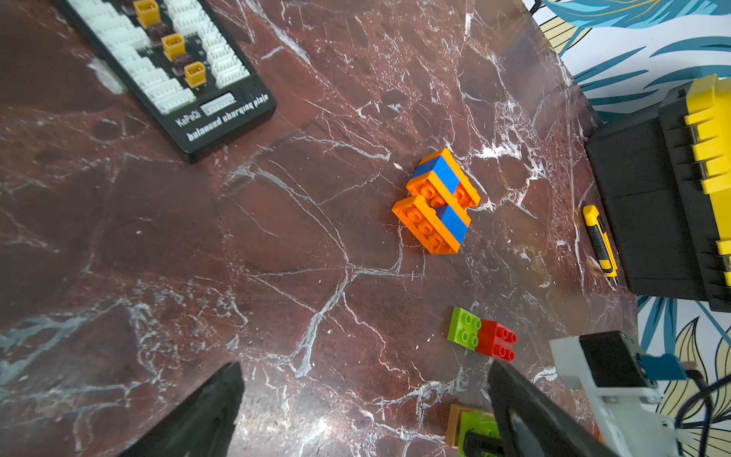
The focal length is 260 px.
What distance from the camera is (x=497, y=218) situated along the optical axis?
32.4 cm

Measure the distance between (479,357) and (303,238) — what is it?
22.9 cm

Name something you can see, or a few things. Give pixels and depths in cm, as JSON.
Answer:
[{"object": "marble tabletop", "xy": [276, 276], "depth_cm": 17.8}]

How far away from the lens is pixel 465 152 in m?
0.305

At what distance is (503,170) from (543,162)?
0.119 metres

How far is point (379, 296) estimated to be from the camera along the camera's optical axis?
0.220m

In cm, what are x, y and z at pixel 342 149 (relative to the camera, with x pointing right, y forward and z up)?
(-1.8, 21.8, 6.2)

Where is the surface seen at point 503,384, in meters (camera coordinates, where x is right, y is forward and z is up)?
(0.046, 0.084, -0.048)

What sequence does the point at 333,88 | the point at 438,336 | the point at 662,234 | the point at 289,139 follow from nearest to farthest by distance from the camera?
the point at 289,139
the point at 333,88
the point at 438,336
the point at 662,234

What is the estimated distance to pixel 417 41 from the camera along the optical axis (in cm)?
28.3

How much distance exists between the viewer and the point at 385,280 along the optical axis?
0.225 meters

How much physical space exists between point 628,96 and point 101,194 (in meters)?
0.841

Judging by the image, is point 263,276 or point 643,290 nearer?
point 263,276

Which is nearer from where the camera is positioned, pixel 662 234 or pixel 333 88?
pixel 333 88

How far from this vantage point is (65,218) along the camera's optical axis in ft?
0.422

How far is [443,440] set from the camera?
0.784ft

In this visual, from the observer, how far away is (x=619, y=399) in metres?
0.161

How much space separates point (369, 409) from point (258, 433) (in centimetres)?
8.3
